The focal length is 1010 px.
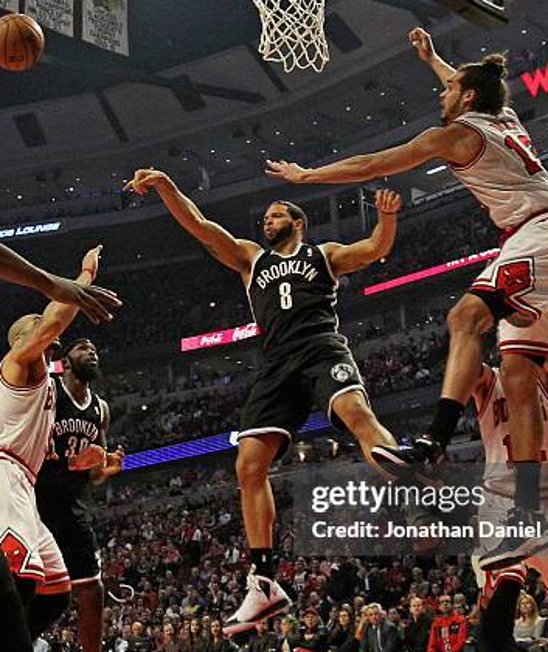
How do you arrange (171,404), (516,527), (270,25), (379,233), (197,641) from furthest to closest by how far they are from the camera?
(171,404) > (197,641) > (270,25) > (379,233) > (516,527)

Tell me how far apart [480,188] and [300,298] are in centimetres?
112

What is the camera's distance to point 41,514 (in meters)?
5.91

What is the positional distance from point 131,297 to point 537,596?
25.3 meters

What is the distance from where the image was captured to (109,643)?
14.7 metres

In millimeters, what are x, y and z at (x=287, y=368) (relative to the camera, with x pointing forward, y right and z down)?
(5203, 72, 221)

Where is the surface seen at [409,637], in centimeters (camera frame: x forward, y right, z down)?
(1089, 147, 339)

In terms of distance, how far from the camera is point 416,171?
3218cm

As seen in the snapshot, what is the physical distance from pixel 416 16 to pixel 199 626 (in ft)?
60.5

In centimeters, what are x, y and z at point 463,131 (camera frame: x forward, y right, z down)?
(460, 86, -89)

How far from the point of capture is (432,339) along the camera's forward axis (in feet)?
91.0

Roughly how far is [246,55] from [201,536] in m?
14.1

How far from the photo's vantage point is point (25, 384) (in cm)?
502

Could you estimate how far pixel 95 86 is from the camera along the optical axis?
103 ft

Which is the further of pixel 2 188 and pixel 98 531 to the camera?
pixel 2 188

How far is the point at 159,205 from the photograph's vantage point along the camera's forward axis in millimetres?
32362

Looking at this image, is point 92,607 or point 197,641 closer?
point 92,607

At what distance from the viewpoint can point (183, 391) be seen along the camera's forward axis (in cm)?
3333

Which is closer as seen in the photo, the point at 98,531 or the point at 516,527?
the point at 516,527

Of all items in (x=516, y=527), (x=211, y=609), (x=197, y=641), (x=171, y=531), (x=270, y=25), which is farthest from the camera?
(x=171, y=531)

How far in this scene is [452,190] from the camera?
30339 mm

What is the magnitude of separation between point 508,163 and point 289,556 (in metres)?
15.7

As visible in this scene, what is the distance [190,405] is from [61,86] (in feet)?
35.2
